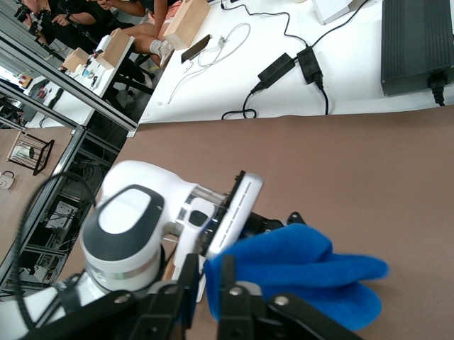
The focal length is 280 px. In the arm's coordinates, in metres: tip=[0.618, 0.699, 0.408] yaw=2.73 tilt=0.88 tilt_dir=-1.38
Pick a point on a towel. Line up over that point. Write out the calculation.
Towel: pixel (292, 258)
Where the gripper would land: (210, 270)
Error right in the image ≈ 0.028 m
Error up in the image ≈ 0.016 m
Image right, in the arm's axes = (cos(yaw), sin(yaw)) = (cos(2.73), sin(2.73)) = (-0.916, 0.400)
Image up, in the arm's axes = (-sin(yaw), cos(yaw)) = (-0.400, -0.916)
Move = error right · image right + error up · image up = 0.028 · (-0.916, 0.400) + 0.016 · (-0.400, -0.916) = (-0.032, -0.003) m
Goal = tip + move = (0.618, 0.699) + (-0.032, -0.003) = (0.586, 0.696) m
Distance to move = √((-0.032)² + (-0.003)²) = 0.032 m
Lined up already (within 0.02 m)? 0.032 ≥ 0.02, so no
